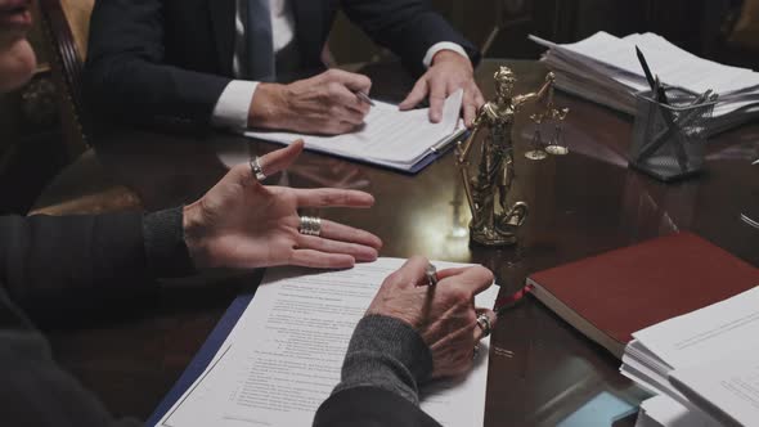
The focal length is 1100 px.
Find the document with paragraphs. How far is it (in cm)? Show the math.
Pixel: (386, 135)
Endpoints: (247, 135), (461, 127)
Span in pixels = √((461 - 247)² + (135 - 127)²) = 214 px
Physical span ≈ 28.2 cm
Depth = focal length × physical span / span in pixels = 1100 × 28.2 / 214 = 145.0 cm
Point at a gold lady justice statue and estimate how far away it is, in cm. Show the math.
Pixel: (499, 161)
Endpoints: (483, 243), (512, 72)
Span in pixels = √((512 - 483)² + (243 - 72)²) = 173 px
Physical span ≈ 18.7 cm
Depth = focal length × physical span / span in pixels = 1100 × 18.7 / 173 = 118.9 cm
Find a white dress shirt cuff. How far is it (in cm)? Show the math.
Pixel: (234, 104)
Endpoints: (221, 126), (247, 81)
Span in pixels = √((247 - 221)² + (126 - 81)²) = 52 px
Physical span ≈ 7.0 cm
Depth = focal length × physical span / span in pixels = 1100 × 7.0 / 52 = 148.1 cm
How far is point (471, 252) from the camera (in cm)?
119.8
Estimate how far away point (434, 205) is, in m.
1.297
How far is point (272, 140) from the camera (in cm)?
145.6
